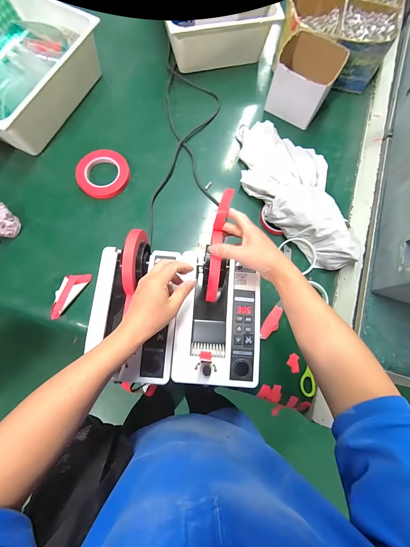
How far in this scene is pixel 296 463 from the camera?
0.75 m

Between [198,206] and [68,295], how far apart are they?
0.35 metres

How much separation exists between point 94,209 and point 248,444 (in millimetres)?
571

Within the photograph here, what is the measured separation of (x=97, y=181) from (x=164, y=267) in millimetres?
402

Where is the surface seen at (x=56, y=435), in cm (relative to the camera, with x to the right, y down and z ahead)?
(-13.7, 14.9, 22.8)

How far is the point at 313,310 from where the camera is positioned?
0.31m

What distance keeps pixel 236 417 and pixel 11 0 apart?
1.13 metres

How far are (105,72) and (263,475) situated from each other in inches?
37.62

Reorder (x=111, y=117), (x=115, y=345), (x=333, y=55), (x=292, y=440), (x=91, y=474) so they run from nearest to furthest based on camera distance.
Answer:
(x=115, y=345) → (x=91, y=474) → (x=333, y=55) → (x=111, y=117) → (x=292, y=440)

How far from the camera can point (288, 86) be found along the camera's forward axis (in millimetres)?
585

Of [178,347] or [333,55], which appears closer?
[178,347]

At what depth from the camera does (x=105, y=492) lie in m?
0.26

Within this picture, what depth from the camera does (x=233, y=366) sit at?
375mm

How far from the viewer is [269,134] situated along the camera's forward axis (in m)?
0.64

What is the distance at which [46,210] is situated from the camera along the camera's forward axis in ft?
1.90

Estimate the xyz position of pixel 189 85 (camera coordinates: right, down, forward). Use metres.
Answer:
(-0.042, -0.518, 0.685)

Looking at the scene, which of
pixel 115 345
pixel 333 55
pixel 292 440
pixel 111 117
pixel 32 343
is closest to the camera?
pixel 115 345

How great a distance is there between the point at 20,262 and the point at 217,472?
0.56 meters

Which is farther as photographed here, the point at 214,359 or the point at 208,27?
the point at 208,27

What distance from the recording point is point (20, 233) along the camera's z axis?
0.56 m

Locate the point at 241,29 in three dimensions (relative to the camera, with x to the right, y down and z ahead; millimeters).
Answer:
(90, -612, 621)

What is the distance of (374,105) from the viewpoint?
68.2 cm

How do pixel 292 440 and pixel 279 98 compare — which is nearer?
pixel 279 98
